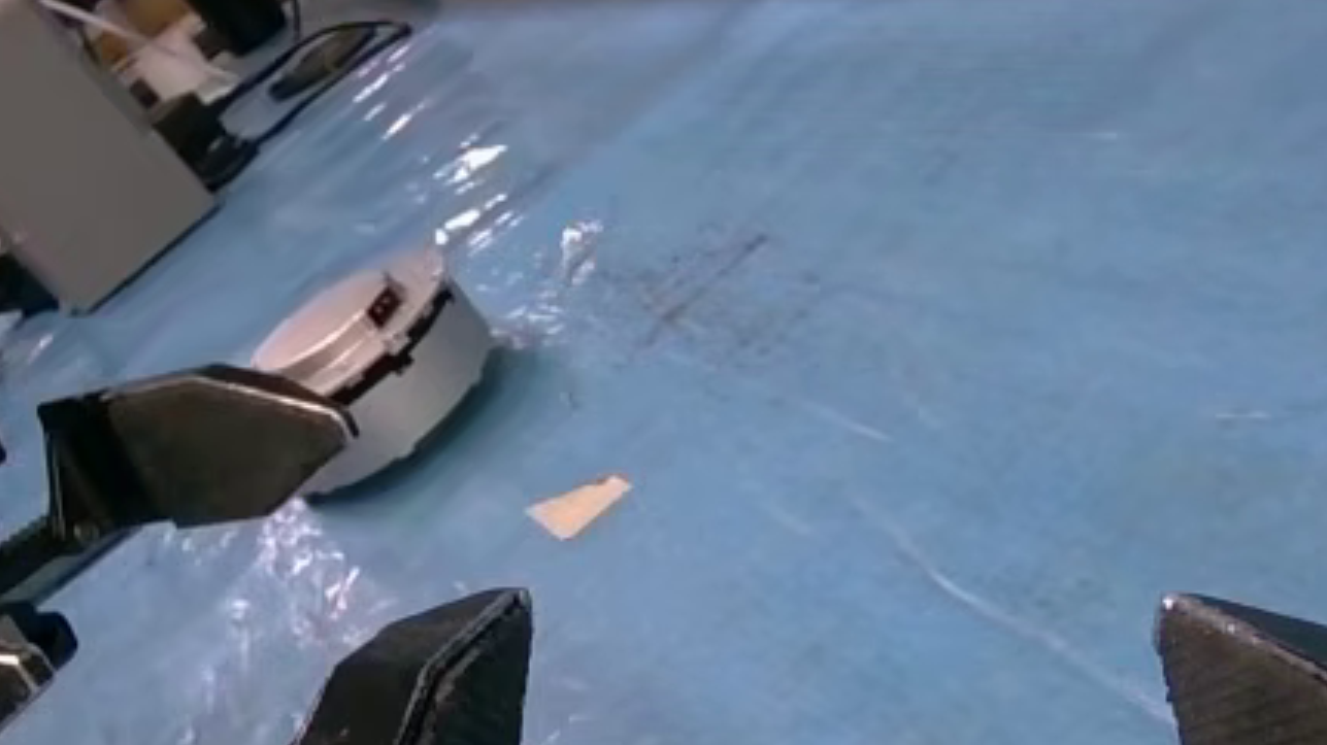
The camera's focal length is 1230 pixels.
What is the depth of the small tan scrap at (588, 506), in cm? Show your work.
True span ~ 2.7 cm
Endpoints: (543, 524), (629, 491)
Span in the image = sqrt((629 - 543)**2 + (524 - 491)**2) = 92 px
Distance from the camera = focal length * true span / span in the image = 1230 * 2.7 / 92 = 36.1 cm
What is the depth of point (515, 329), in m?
0.451
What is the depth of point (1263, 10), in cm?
35.9
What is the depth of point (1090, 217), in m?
0.327
